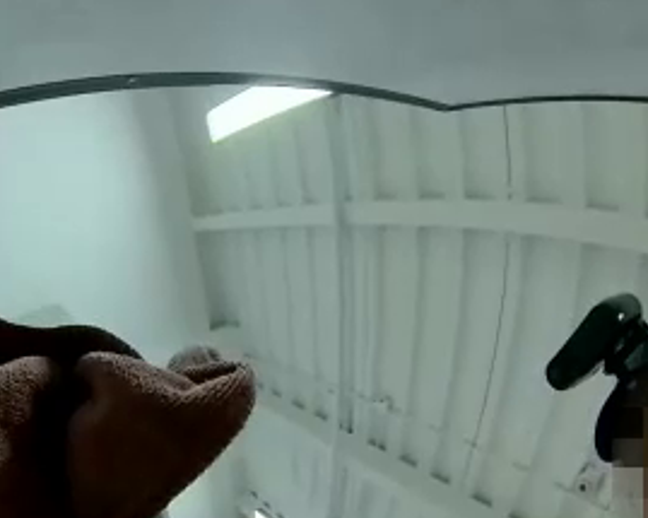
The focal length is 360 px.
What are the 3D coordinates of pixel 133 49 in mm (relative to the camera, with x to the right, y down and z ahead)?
(-98, -133, 199)

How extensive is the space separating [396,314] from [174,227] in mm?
1781

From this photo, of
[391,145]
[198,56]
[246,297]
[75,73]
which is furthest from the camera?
[246,297]

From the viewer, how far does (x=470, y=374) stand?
1.844 meters

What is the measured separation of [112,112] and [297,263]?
5.590ft

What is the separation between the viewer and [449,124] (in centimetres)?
174.3

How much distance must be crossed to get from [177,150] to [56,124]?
948 mm

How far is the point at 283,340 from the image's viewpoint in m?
2.747

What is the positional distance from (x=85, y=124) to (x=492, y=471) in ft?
10.672

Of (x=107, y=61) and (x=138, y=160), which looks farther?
(x=138, y=160)

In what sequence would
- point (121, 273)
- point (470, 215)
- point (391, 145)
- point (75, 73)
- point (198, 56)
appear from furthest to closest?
1. point (121, 273)
2. point (391, 145)
3. point (470, 215)
4. point (198, 56)
5. point (75, 73)

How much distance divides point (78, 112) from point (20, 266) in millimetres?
1164

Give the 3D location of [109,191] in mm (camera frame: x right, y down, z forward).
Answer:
(-1450, -570, 2369)

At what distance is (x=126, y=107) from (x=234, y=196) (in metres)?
1.039

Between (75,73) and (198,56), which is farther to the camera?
(198,56)

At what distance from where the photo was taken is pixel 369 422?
2.311 meters

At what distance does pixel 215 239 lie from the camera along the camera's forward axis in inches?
120.27

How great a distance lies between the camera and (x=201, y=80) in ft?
0.895

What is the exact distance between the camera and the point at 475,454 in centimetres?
184.8

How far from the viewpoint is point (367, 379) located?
2.278m

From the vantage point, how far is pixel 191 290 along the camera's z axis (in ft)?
9.621

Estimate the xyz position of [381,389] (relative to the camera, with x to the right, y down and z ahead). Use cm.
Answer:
(38.0, 75.1, 221.5)
